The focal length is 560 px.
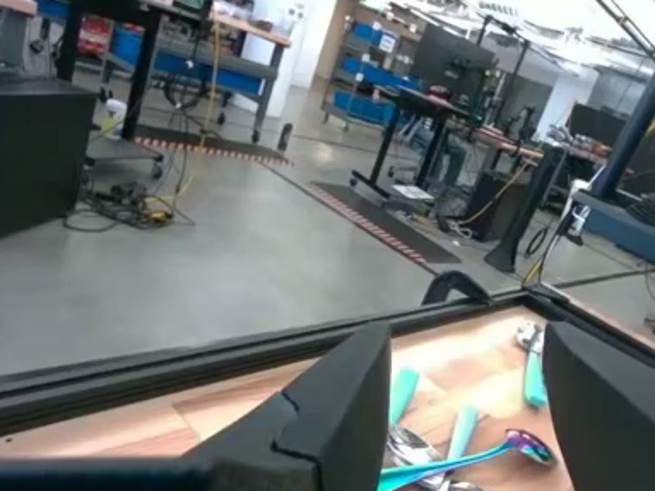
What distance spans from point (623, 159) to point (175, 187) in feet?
9.372

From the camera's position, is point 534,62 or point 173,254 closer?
point 173,254

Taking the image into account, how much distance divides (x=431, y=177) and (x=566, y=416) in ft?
16.845

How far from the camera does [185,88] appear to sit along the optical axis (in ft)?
13.766

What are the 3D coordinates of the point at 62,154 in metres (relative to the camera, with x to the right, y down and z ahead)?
(-1.078, -0.375, 2.492)

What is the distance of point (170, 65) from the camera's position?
400.8 cm

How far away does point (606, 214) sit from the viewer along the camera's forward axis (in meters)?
1.085

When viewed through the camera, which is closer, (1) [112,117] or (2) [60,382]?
(2) [60,382]

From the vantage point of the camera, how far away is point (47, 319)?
1.936 metres

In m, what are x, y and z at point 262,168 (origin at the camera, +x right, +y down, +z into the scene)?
(-0.497, -0.616, 4.586)

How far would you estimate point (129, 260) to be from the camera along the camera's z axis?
2.471m

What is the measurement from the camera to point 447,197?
15.999 ft

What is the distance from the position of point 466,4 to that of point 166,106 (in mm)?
3189

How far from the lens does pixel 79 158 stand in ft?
8.636

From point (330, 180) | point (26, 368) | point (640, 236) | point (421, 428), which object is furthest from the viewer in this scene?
point (330, 180)

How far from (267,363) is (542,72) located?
5.525 meters

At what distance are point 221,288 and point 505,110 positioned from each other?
11.884 ft

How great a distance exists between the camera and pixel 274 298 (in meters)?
2.548

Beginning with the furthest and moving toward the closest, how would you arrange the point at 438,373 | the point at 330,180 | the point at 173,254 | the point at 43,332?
the point at 330,180, the point at 173,254, the point at 43,332, the point at 438,373

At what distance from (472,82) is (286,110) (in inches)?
84.83

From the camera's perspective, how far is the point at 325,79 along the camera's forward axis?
6.143 m

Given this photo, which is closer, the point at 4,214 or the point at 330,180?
the point at 4,214

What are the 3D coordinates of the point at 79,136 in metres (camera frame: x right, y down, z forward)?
(-1.039, -0.467, 2.560)
